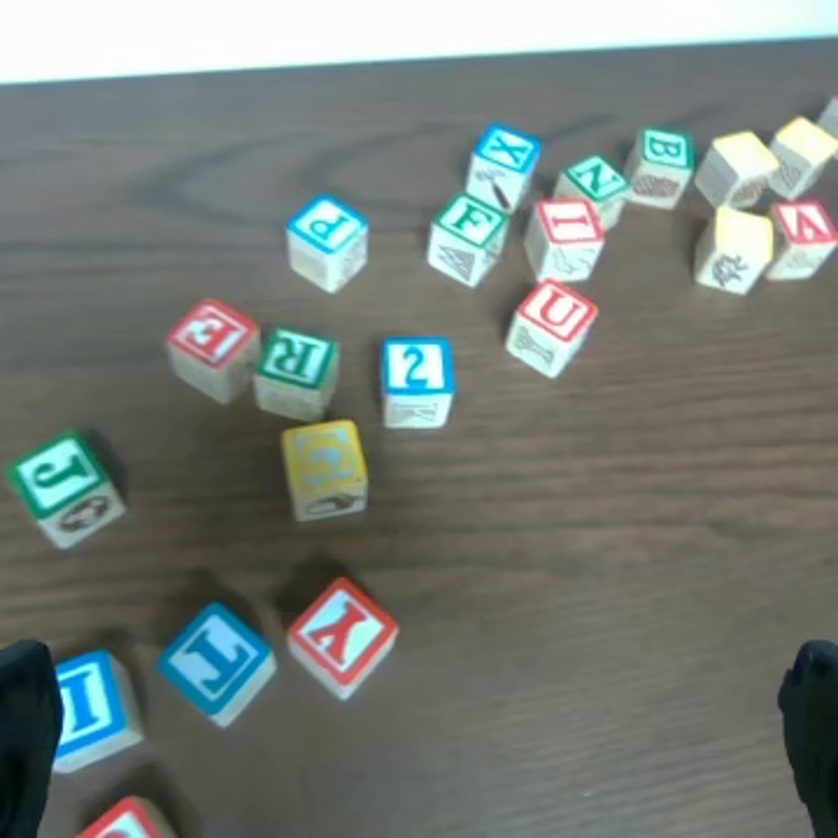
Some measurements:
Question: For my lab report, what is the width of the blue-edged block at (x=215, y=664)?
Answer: 35 millimeters

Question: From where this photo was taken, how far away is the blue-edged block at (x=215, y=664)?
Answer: 268 millimeters

